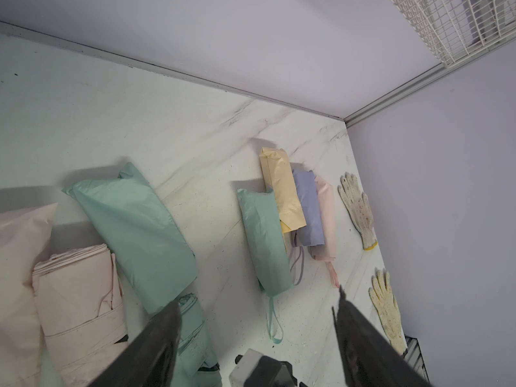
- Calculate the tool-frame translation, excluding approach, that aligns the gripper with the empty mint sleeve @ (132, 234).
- left 6.5 inches, down 3.3 inches
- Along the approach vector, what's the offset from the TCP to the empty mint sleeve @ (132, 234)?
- about 6.4 inches
